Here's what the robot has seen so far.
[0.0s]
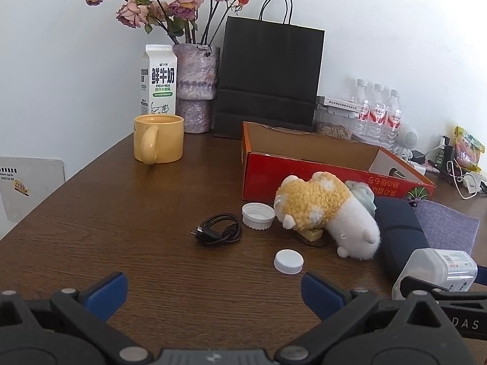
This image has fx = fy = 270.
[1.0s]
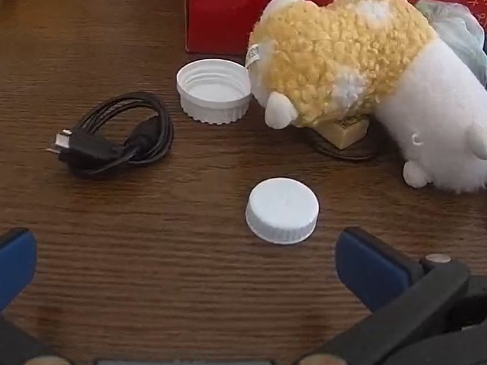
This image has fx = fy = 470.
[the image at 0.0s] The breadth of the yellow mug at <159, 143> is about 9 centimeters.
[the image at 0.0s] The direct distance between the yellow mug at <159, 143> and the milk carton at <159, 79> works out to 23 centimeters.
